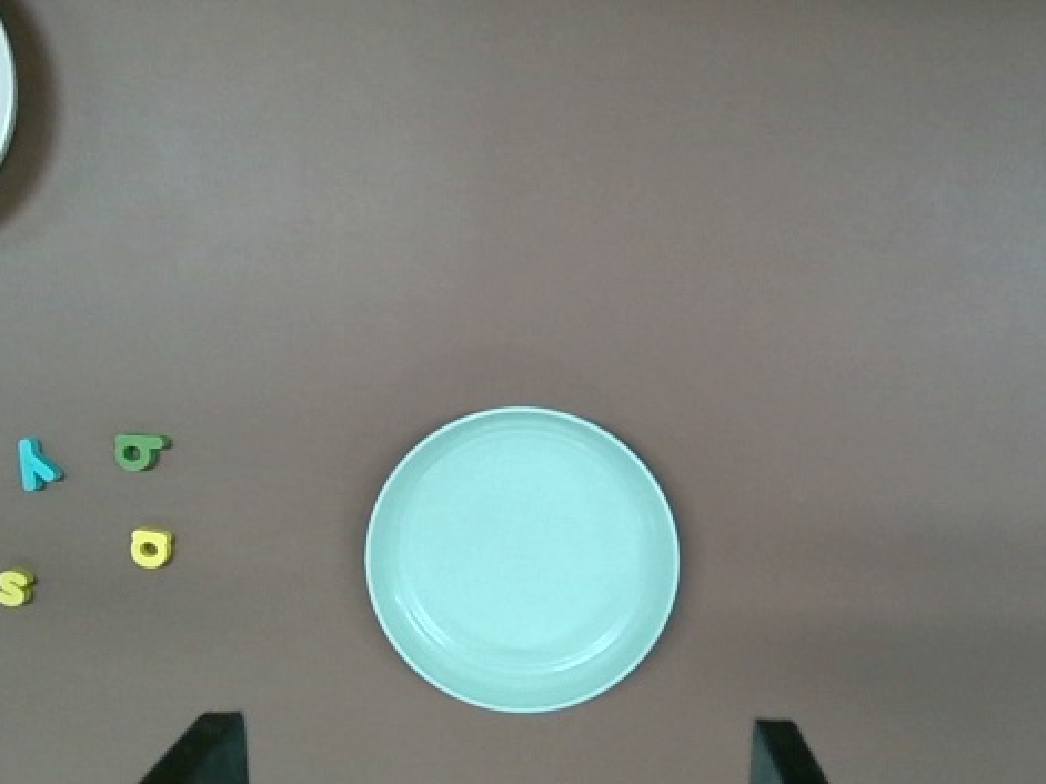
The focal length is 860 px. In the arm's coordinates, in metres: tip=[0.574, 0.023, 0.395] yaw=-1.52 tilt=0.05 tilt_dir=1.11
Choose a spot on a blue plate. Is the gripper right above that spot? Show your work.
Blue plate: at (520, 545)
Spot straight below the gripper: (567, 462)
Error right in the image: about -0.031 m
Error up in the image: about -0.055 m
Image right, in the arm's axes = (cos(yaw), sin(yaw)) = (cos(-1.52), sin(-1.52)) = (0.051, -0.999)
Image up, in the arm's axes = (-sin(yaw), cos(yaw)) = (0.999, 0.051)
Move = error right * image right + error up * image up = -0.031 * (0.051, -0.999) + (-0.055) * (0.999, 0.051) = (-0.057, 0.028) m
New position = tip + move = (0.574, 0.023) + (-0.057, 0.028) = (0.517, 0.051) m
Length of the move = sqrt((-0.057)^2 + 0.028^2) = 0.064 m
Lined up (within 0.02 m)? 0.064 >= 0.02, so no
